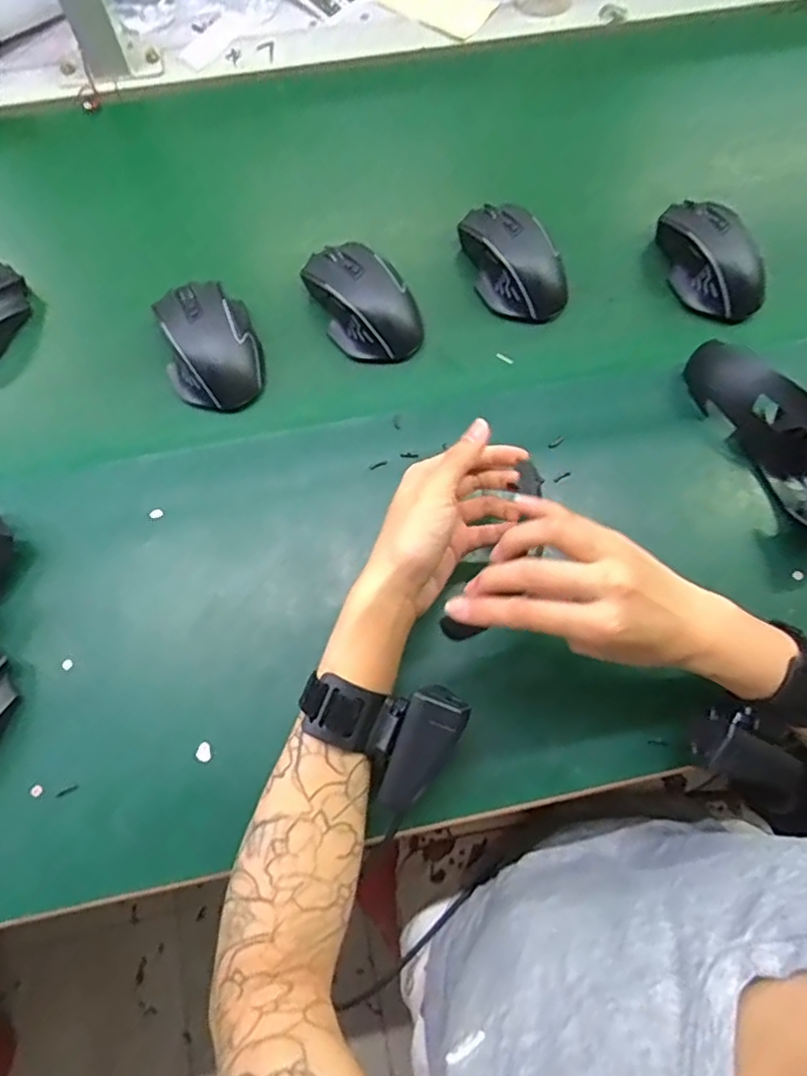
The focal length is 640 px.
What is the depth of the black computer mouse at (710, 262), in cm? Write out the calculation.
Edge pixels: (709, 201), (710, 319)
Actual size ≈ 10.3 cm
Size in pixels = sqrt((710 - 709)^2 + (319 - 201)^2) = 118 px
Depth = focal length * actual size / size in pixels = 640 * 10.3 / 118 = 55.9 cm
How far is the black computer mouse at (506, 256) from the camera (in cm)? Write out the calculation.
Edge pixels: (512, 203), (512, 321)
Actual size ≈ 9.9 cm
Size in pixels = 321 - 203 = 118 px
Depth = focal length * actual size / size in pixels = 640 * 9.9 / 118 = 53.7 cm
